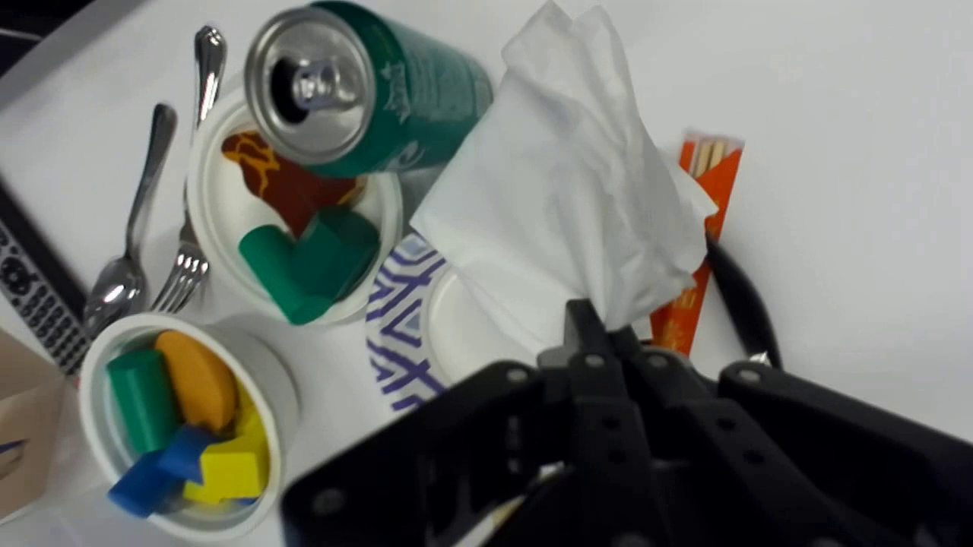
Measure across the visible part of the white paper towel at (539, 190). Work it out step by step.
Actual size ≈ 7.5 cm
Edges: (437, 248), (645, 131)
Apparent size = √((645 - 437)² + (248 - 131)²) = 239 px
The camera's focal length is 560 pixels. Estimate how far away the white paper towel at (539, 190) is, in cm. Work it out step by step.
Distance from the camera = focal length × actual size / apparent size = 560 × 7.5 / 239 = 17.6 cm
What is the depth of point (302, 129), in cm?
19.9
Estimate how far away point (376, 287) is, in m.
0.306
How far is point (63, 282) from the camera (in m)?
0.415
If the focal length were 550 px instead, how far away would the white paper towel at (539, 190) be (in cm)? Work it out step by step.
Distance from the camera = focal length × actual size / apparent size = 550 × 7.5 / 239 = 17.3 cm
